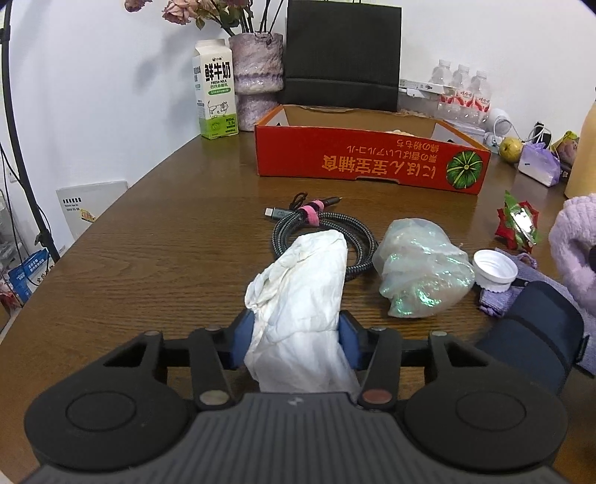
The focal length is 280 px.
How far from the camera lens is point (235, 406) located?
56mm

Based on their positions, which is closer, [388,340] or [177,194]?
[388,340]

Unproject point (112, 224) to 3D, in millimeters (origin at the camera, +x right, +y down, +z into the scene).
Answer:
(-218, -28, 277)

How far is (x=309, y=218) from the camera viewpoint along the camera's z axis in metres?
0.250

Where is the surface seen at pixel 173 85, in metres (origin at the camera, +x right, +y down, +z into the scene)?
(-0.348, -0.461, 0.632)

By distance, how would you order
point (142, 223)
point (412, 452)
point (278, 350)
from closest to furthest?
point (412, 452) < point (278, 350) < point (142, 223)

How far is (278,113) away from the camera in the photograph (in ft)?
1.468

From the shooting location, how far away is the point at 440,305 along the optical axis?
14.4 cm

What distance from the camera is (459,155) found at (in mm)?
312

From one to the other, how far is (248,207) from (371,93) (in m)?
0.441

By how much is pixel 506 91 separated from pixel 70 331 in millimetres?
1047

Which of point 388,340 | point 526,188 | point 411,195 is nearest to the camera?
point 388,340

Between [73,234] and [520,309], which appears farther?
[73,234]

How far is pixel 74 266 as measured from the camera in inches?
8.47

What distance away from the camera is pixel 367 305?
7.30 inches

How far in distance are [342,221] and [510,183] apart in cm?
41.3

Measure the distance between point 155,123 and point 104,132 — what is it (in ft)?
0.713

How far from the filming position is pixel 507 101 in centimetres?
57.1

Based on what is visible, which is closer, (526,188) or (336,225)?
(336,225)

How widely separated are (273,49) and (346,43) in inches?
6.26

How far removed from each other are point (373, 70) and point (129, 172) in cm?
79.6

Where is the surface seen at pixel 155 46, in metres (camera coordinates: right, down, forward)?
(-0.399, -0.572, 0.556)

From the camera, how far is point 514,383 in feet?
0.166
